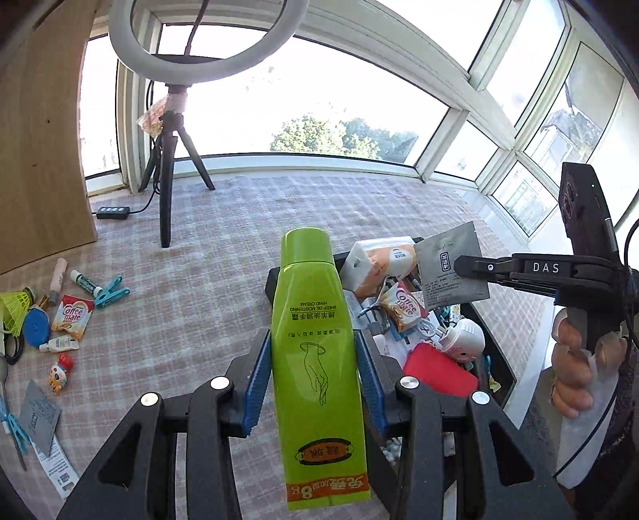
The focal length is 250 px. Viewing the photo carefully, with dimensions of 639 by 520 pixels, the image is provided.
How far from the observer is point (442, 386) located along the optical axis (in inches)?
8.49

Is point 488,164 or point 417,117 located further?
point 488,164

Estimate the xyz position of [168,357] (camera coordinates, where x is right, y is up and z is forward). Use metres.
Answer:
(-0.159, -0.093, 0.218)

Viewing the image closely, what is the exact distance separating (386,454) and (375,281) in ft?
0.685

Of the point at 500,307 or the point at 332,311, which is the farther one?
the point at 500,307

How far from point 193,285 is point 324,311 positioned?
233 mm

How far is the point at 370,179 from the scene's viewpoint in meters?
0.623

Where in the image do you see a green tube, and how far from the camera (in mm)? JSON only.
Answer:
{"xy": [316, 340], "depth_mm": 104}

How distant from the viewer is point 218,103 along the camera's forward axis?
0.366m

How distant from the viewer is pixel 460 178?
100.0 centimetres

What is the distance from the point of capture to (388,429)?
62 mm

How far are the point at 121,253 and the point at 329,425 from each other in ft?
1.116

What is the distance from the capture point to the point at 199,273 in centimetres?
29.4

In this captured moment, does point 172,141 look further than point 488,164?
No

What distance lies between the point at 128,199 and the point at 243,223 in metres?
0.222

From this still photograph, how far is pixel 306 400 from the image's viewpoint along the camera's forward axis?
9.4 cm

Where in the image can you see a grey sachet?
(448, 266)

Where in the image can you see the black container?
[272, 284]

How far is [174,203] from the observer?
35.0cm

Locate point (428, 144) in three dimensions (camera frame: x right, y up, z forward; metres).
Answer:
(0.384, 0.432, 0.697)
